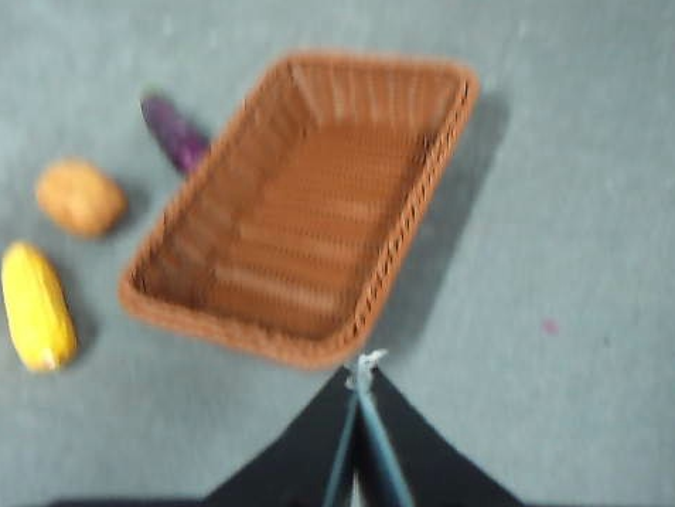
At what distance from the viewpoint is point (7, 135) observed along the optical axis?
693mm

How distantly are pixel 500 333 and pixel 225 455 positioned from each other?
0.665 ft

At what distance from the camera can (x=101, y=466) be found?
446 mm

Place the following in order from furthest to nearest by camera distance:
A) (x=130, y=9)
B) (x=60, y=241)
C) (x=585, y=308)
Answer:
(x=130, y=9)
(x=60, y=241)
(x=585, y=308)

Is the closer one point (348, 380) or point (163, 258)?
point (348, 380)

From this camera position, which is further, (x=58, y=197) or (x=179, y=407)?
(x=58, y=197)

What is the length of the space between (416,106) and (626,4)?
248 mm

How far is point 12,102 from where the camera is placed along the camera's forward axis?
727 mm

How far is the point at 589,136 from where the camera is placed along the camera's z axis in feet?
1.695

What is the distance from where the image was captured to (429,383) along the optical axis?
42.5cm

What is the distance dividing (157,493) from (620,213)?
1.250ft

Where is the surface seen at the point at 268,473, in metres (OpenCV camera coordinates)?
(-0.009, 0.029, 0.086)

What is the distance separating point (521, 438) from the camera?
392 millimetres

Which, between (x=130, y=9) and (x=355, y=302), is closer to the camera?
(x=355, y=302)

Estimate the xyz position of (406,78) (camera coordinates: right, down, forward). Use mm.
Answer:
(57, -142, 518)

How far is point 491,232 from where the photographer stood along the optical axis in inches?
19.00

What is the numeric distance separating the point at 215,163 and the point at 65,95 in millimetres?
308

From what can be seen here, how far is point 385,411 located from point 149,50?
70.8 cm

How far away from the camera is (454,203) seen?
19.92 inches

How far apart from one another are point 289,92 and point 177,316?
0.234 meters

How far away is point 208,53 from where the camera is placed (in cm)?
70.3

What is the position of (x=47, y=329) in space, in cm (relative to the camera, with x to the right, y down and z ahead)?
(-21.5, 5.6, 48.6)

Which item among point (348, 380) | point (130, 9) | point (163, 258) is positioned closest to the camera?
point (348, 380)
